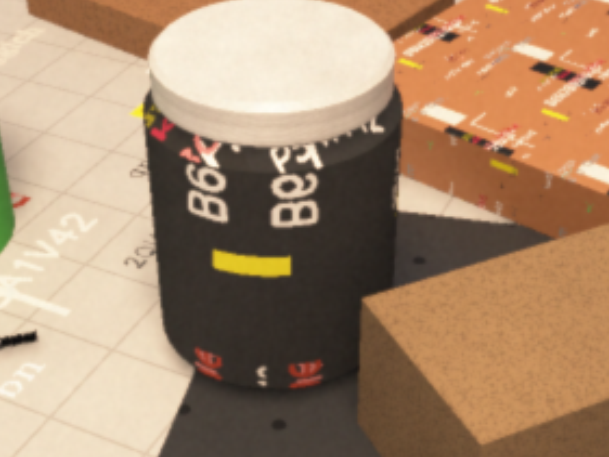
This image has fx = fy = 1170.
In this picture, how far from the camera is the spot at pixel x=308, y=390 (inches)? Return JSON.
Answer: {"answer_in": 15.7}
does the camera sit more than 6 in from the box at pixel x=551, y=388
Return JSON.
Answer: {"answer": true}
In terms of distance from the camera, does the spot at pixel x=213, y=308 exceed the spot at pixel x=85, y=81? Return JSON.
Answer: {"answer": false}
